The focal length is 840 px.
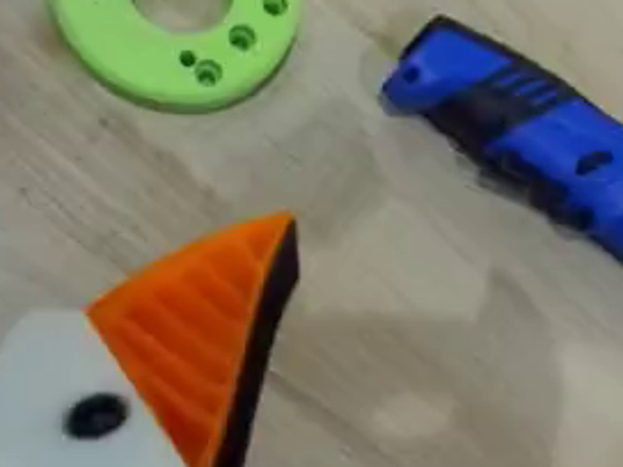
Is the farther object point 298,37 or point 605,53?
point 605,53

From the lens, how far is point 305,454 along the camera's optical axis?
33.7cm

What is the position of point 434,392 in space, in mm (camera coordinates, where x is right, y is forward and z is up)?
(51, 349, -66)

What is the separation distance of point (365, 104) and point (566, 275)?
0.389ft

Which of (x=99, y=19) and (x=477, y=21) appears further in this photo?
(x=477, y=21)

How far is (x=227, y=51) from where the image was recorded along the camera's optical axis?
32.1 cm

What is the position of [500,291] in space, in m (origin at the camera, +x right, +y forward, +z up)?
(0.082, 0.359, -0.026)

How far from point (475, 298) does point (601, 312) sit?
6.2 cm

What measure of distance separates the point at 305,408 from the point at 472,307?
81 millimetres

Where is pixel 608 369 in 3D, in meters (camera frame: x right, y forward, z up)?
(0.134, 0.366, -0.062)

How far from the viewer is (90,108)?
330 mm

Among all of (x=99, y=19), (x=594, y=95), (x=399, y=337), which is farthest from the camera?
(x=594, y=95)

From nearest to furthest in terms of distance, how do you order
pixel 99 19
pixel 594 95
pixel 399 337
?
pixel 99 19 < pixel 399 337 < pixel 594 95

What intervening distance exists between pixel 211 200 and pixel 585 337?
173 mm

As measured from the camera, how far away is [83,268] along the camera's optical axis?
0.33 metres

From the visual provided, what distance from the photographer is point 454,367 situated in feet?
1.15

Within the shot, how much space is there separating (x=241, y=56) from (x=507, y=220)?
134mm

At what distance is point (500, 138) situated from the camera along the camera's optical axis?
13.00 inches

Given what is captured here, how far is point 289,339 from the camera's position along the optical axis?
0.34 m

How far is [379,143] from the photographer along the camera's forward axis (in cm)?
35.3

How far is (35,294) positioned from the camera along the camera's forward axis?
32.3cm

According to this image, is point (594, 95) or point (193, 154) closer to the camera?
point (193, 154)

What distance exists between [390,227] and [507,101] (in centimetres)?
7.2
